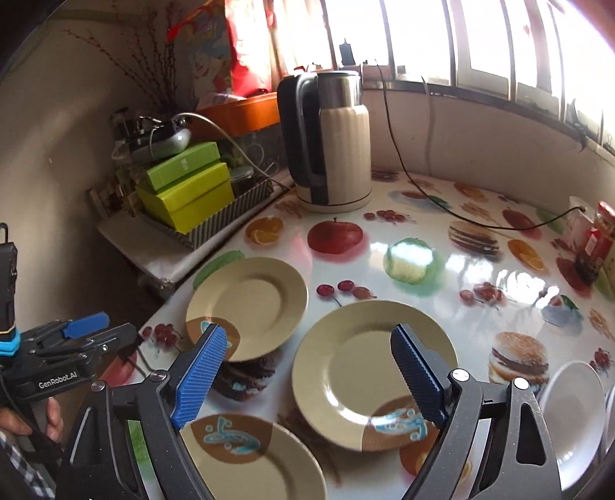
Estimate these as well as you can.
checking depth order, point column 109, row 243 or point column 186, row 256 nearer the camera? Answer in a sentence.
Depth-wise, of point column 109, row 243 and point column 186, row 256, the nearer is point column 186, row 256.

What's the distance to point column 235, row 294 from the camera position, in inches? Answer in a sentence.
From the lens, point column 235, row 294 is about 11.0 inches away.

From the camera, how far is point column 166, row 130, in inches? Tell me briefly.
The depth of point column 166, row 130 is 13.8 inches.

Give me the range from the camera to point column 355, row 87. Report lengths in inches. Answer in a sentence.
The distance between the lens and point column 355, row 87 is 11.4 inches.

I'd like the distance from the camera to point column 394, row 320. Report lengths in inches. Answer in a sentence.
In camera coordinates, point column 394, row 320 has a depth of 8.5 inches.

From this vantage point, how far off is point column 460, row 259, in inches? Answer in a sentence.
From where the picture was taken, point column 460, row 259 is about 10.9 inches away.

